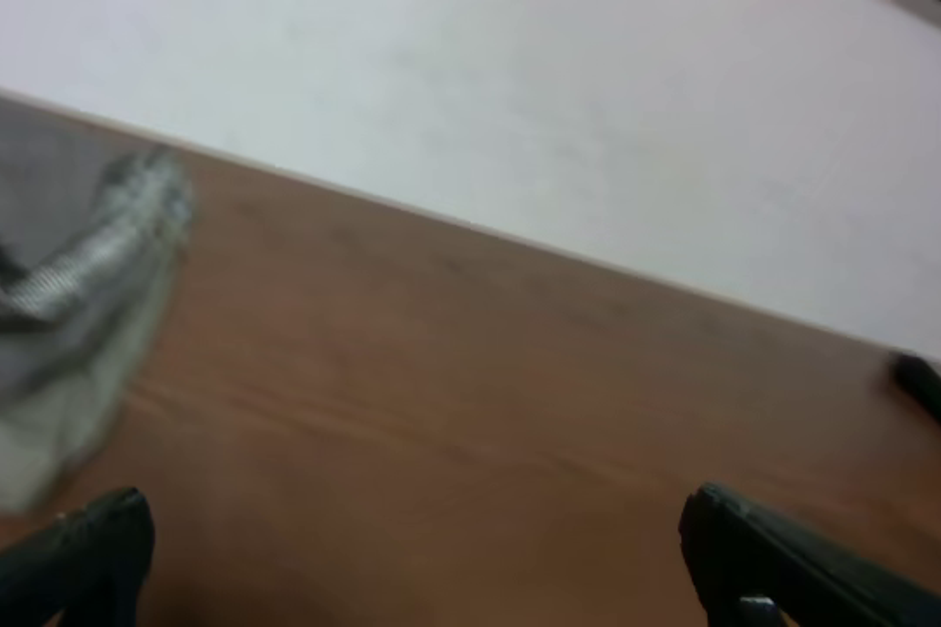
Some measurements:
How close are the fingertips to the fabric at <9, 202>, distance-wise (m)? Roughly is fine. Leave out the unit.
Answer:
0.28
